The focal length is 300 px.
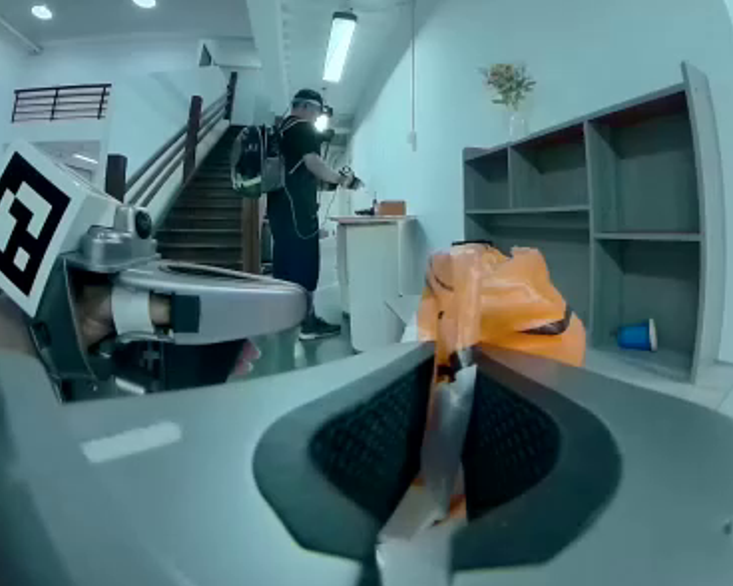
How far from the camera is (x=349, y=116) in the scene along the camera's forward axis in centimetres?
399.3

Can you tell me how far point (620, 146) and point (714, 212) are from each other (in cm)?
31.2

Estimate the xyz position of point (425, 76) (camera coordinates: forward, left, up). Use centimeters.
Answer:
(158.2, -32.0, 137.6)

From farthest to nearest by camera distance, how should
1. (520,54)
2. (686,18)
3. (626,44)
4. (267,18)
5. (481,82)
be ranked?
(267,18)
(481,82)
(520,54)
(626,44)
(686,18)

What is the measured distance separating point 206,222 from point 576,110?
13.006 feet

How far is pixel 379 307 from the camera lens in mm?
1754

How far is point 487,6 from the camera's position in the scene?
857mm

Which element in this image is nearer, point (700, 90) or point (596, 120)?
point (700, 90)

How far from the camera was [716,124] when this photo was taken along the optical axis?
0.262m

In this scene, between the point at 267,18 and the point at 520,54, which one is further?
the point at 267,18

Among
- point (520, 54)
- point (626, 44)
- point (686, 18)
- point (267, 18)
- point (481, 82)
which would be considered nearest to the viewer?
point (686, 18)

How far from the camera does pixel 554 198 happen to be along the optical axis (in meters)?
0.771

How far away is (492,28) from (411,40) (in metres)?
1.210

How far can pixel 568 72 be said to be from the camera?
58.5 cm

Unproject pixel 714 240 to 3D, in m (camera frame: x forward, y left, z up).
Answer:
(0.302, -0.587, 0.042)

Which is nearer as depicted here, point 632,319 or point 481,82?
point 632,319

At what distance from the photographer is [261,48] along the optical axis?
2.330 meters

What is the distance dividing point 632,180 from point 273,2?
102.97 inches

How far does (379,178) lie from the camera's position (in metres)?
2.834

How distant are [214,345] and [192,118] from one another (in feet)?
17.180

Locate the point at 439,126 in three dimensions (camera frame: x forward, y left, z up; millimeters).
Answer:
(1493, -384, 935)

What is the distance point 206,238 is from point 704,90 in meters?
4.002

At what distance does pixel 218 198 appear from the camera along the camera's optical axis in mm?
3786
